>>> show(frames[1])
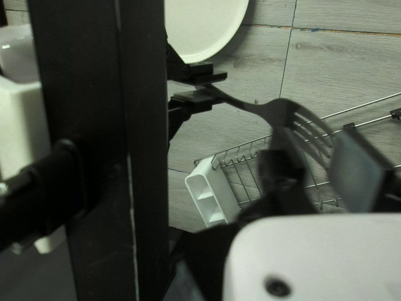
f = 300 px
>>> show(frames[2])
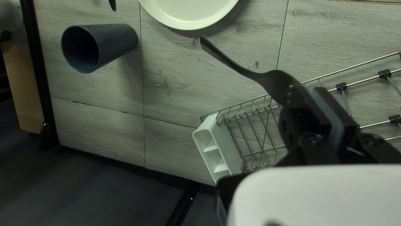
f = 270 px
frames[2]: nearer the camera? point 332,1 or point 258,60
point 332,1
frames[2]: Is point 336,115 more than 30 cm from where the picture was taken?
no
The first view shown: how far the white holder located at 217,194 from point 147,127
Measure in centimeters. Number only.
47.2
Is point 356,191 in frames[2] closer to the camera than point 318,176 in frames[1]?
yes
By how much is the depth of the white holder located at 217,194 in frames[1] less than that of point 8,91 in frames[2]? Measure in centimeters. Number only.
50.1
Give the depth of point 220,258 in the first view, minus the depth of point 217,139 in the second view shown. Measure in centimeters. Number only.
-46.3
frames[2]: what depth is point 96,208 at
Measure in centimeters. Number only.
71.1
